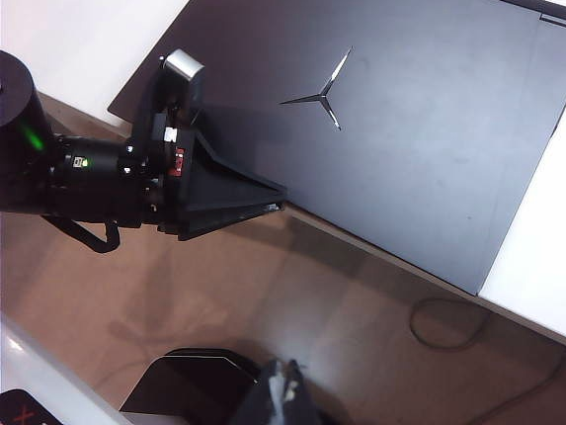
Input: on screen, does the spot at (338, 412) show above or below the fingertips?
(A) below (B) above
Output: (A) below
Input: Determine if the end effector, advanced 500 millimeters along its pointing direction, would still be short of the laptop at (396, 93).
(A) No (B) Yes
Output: (A) No
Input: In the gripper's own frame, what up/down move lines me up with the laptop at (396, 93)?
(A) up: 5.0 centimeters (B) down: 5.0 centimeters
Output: (B) down: 5.0 centimeters
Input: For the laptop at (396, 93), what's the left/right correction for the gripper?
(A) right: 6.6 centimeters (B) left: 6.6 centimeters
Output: (A) right: 6.6 centimeters
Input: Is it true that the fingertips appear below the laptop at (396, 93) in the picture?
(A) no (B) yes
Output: (B) yes
